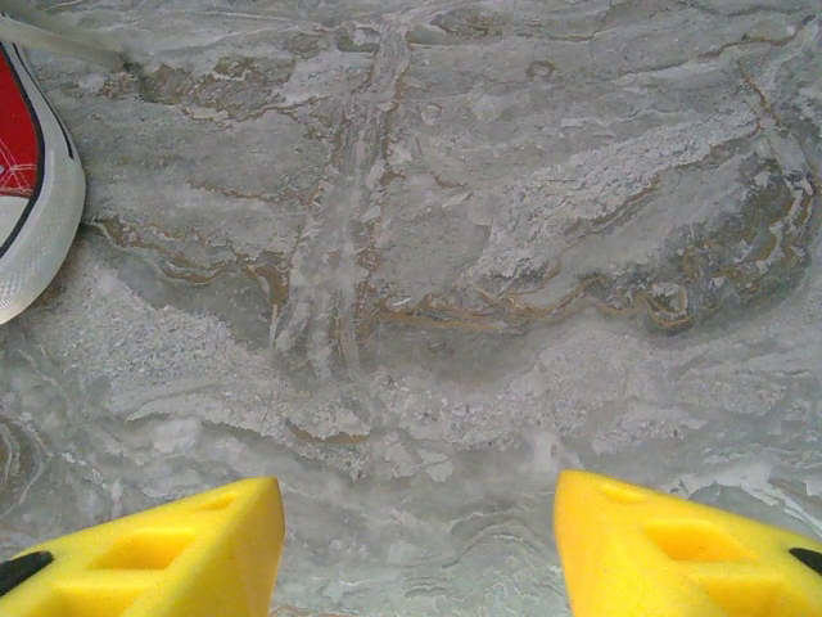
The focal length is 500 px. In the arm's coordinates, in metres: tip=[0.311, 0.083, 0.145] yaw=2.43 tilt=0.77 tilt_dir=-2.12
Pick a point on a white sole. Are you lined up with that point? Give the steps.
White sole: pixel (32, 260)
Where the gripper would land if it went straight down: (465, 484)
Error right in the image ≈ -0.203 m
Error up in the image ≈ 0.106 m
Image right, in the arm's axes = (cos(yaw), sin(yaw)) = (cos(2.43), sin(2.43)) = (-0.757, 0.653)
Image up, in the arm's axes = (-sin(yaw), cos(yaw)) = (-0.653, -0.757)
Move = error right × image right + error up × image up = -0.203 × (-0.757, 0.653) + 0.106 × (-0.653, -0.757) = (0.084, -0.213) m
Goal = tip + move = (0.311, 0.083) + (0.084, -0.213) = (0.395, -0.130) m
Length of the move = √(0.084² + (-0.213)²) = 0.229 m
Lined up (within 0.02 m)? 0.229 ≥ 0.02, so no
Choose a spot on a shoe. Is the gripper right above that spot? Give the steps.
Shoe: pixel (41, 167)
Where the gripper would land if it went straight down: (465, 484)
Error right in the image ≈ -0.209 m
Error up in the image ≈ 0.159 m
Image right, in the arm's axes = (cos(yaw), sin(yaw)) = (cos(2.43), sin(2.43)) = (-0.757, 0.653)
Image up, in the arm's axes = (-sin(yaw), cos(yaw)) = (-0.653, -0.757)
Move = error right × image right + error up × image up = -0.209 × (-0.757, 0.653) + 0.159 × (-0.653, -0.757) = (0.054, -0.257) m
Goal = tip + move = (0.311, 0.083) + (0.054, -0.257) = (0.365, -0.174) m
Length of the move = √(0.054² + (-0.257)²) = 0.263 m
Lined up (within 0.02 m)? 0.263 ≥ 0.02, so no
